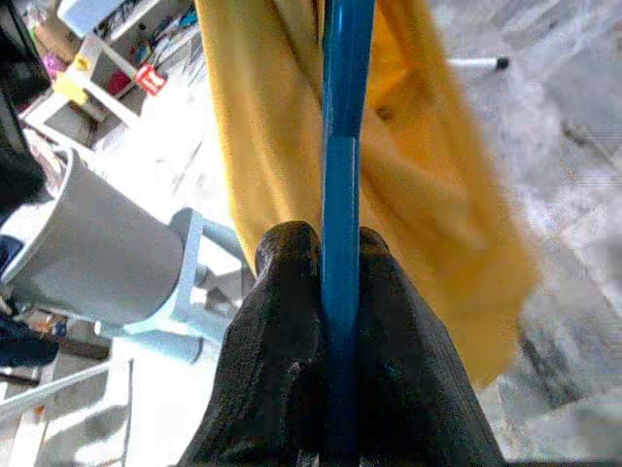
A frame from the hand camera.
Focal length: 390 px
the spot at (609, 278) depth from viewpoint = 690 mm
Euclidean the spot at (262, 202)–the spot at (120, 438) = 1318 mm
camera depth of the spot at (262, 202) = 113 mm
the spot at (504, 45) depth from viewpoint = 1039 mm
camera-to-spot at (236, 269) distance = 1202 mm
